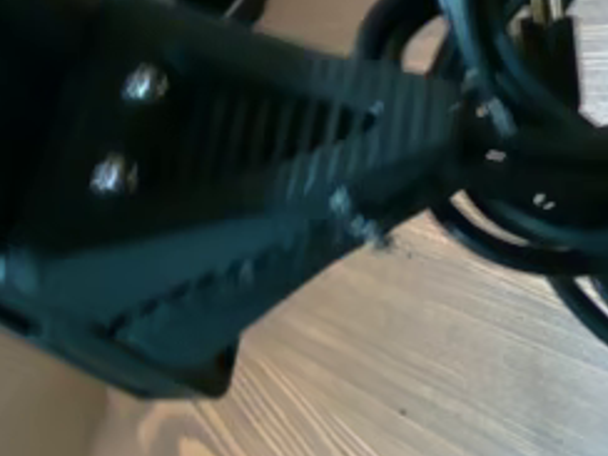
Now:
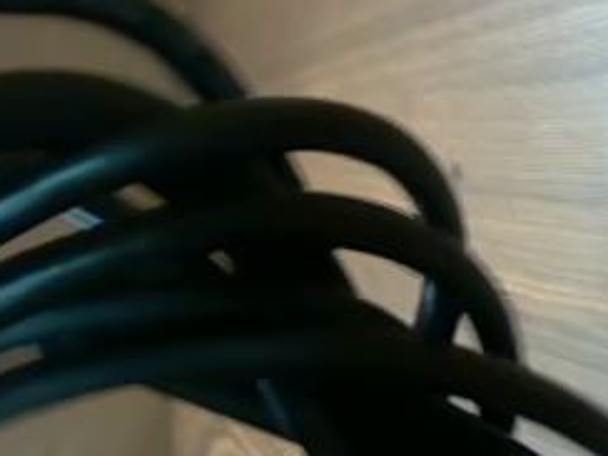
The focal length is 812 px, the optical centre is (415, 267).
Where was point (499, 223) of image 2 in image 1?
hidden
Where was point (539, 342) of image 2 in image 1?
[600, 358]
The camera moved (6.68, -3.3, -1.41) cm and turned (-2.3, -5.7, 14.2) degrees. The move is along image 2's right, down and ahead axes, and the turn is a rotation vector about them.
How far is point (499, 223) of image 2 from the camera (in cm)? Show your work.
Same point in image 1: hidden, so can't triangulate
Depth by eye: about 38.4 cm
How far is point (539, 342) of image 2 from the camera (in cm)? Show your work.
Same point in image 1: (600, 358)
Lens distortion: small
Corrected for the turn = (600, 358) rotated by (2.3, 5.7, -14.2) degrees = (699, 268)
Disparity in x = 699 - 539 = 160 px
Pixels from centre = 699 - 415 = 284 px
Depth = (focal length * move right - pixels from centre * move ahead) / disparity = (812 * 6.68 - 284 * (-1.41)) / 160 = (5424.16 - (-400.44)) / 160 = 5824.6 / 160 = 36.4 cm
